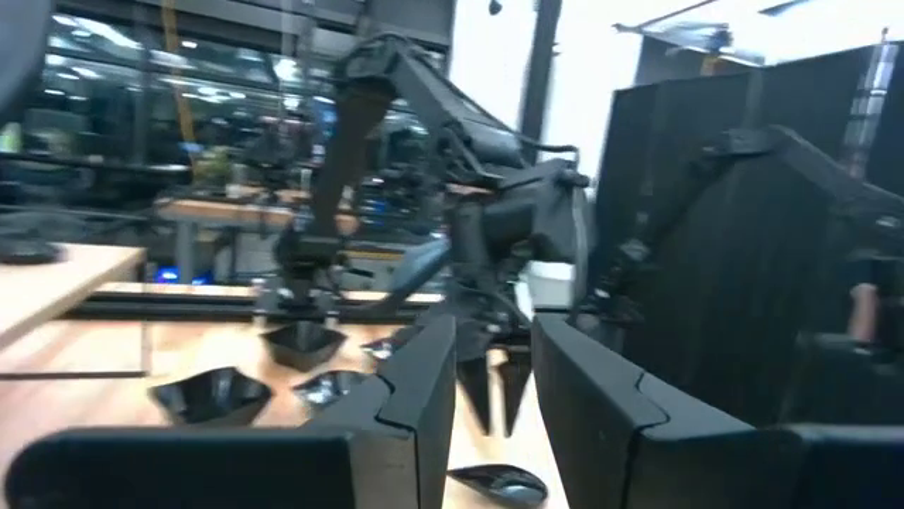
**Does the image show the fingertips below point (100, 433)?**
nope

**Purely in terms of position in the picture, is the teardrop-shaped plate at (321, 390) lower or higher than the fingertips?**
lower

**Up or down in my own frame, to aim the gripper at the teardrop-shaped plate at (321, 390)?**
down

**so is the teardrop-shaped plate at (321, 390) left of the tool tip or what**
yep

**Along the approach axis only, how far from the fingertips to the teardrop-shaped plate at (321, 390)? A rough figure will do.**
328 mm

